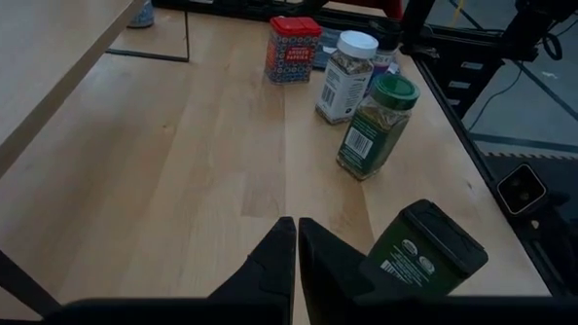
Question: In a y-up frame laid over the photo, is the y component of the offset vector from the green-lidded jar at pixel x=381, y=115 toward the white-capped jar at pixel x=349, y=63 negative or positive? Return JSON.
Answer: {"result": "positive"}

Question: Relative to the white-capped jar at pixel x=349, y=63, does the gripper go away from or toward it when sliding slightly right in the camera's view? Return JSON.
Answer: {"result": "toward"}

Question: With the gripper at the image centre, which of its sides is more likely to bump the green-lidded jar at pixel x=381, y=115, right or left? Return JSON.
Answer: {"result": "right"}

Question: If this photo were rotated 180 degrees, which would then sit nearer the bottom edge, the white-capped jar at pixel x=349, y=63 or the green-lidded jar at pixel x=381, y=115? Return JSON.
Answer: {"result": "the white-capped jar"}

